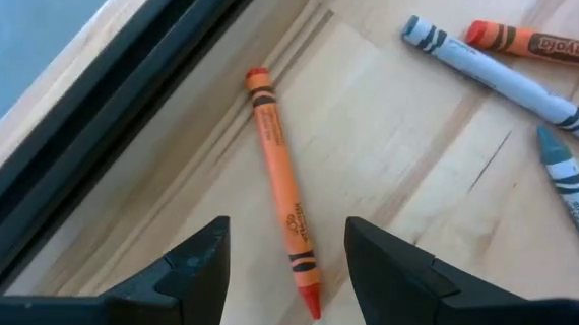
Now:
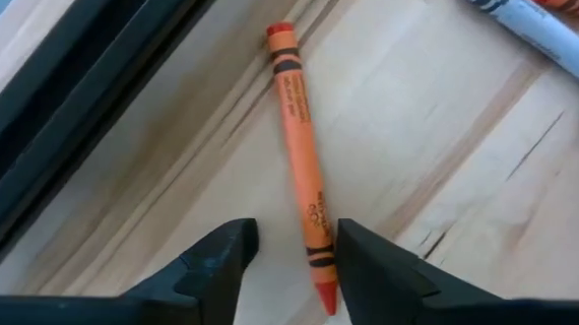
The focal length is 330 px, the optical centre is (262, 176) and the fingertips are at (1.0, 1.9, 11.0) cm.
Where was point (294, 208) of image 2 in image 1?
[275, 219]
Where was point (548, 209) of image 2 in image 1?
[508, 218]
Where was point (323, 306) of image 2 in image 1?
[308, 309]
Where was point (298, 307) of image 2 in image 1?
[283, 310]
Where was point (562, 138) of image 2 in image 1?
[513, 154]
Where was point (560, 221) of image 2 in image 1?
[519, 228]
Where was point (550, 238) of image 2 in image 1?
[512, 243]
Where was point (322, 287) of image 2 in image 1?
[305, 291]
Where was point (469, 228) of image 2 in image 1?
[438, 237]
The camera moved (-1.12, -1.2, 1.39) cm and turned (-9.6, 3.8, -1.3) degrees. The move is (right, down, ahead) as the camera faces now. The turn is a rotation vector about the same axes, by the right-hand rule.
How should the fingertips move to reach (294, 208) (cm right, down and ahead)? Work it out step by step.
Match in image 1: (275, 219)
Lens distortion: small
With the camera's turn undone = (275, 219) rotated by (9.6, -3.8, 1.3) degrees = (253, 163)
Disparity in y = 163 - 208 = -45 px
Pixels from centre = 163 - 176 = -13 px
Depth = (focal length · move down - pixels from centre · move ahead) / disparity = (330 · (-1.2) - (-13) · 1.39) / (-45) = (-396 - (-18.07)) / (-45) = -377.93 / (-45) = 8.4 cm
Right of the camera = (x - centre x) · depth / focal length = (294 - 262) · 8.4 / 330 = 0.8 cm
Down from the camera = (y - centre y) · depth / focal length = (208 - 176) · 8.4 / 330 = 0.8 cm
From the fingertips = (right, down, depth) - fingertips = (0.8, 0.8, 8.4) - (1.0, 1.9, 11.0) = (-0.2, -1.1, -2.6) cm
Would closing now pinch that exact spot? no
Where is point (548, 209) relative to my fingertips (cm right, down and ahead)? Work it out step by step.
Match in image 1: (508, 218)
Lens distortion: small
With the camera's turn undone = (508, 218) rotated by (9.6, -3.8, 1.3) degrees = (473, 167)
Disparity in x = 473 - 548 = -75 px
Pixels from centre = 473 - 262 = 211 px
Depth = (focal length · move right - pixels from centre · move ahead) / disparity = (330 · (-1.12) - 211 · 1.39) / (-75) = (-369.6 - 293.29) / (-75) = -662.89 / (-75) = 8.8 cm
Right of the camera = (x - centre x) · depth / focal length = (548 - 262) · 8.8 / 330 = 7.6 cm
Down from the camera = (y - centre y) · depth / focal length = (209 - 176) · 8.8 / 330 = 0.9 cm
From the fingertips = (right, down, depth) - fingertips = (7.6, 0.9, 8.8) - (1.0, 1.9, 11.0) = (6.6, -1.0, -2.2) cm
Would closing now pinch that exact spot? no
